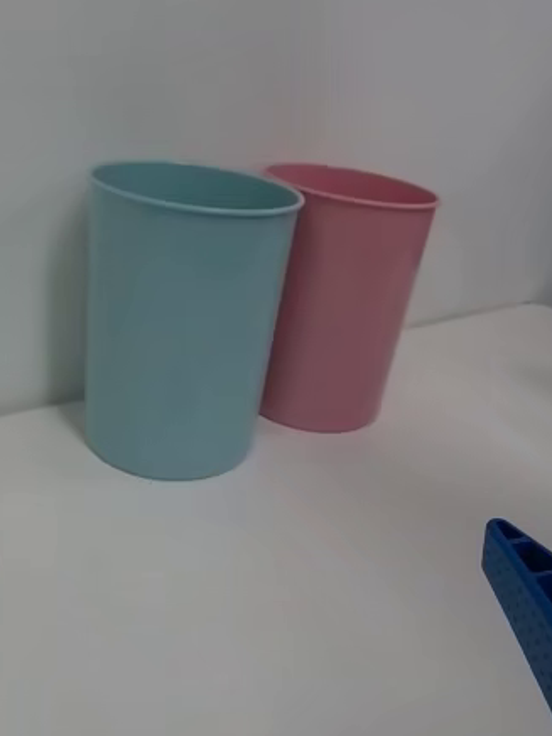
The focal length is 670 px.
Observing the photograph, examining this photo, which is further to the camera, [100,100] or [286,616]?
[100,100]

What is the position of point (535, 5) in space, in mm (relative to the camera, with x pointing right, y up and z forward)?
(311, 434, 797)

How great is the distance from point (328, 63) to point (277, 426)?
13.88 inches

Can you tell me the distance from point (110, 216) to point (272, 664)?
301 millimetres

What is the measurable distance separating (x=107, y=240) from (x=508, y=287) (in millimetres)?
736

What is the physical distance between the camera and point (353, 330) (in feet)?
1.914

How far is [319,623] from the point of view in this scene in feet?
1.330

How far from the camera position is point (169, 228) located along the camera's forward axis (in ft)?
1.407

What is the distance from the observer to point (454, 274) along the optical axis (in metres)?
0.923

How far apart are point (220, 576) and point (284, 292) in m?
0.255

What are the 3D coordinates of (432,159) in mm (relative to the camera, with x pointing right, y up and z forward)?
(184, 246, 787)

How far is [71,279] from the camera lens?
0.560 meters

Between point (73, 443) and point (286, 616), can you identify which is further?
point (73, 443)

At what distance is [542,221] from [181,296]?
73.5 cm

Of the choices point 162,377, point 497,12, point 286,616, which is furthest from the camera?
point 497,12

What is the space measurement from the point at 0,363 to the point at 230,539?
24.8 cm

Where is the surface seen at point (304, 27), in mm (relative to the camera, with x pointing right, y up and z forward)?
(26, 312, 603)

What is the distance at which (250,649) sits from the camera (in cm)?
38.0

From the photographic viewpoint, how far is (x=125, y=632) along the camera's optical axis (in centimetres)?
37.7

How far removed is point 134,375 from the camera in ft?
1.587

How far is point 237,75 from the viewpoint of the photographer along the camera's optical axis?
58.1 centimetres

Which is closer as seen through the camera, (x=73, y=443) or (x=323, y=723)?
(x=323, y=723)

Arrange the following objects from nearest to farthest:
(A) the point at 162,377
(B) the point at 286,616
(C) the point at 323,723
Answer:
(C) the point at 323,723
(B) the point at 286,616
(A) the point at 162,377
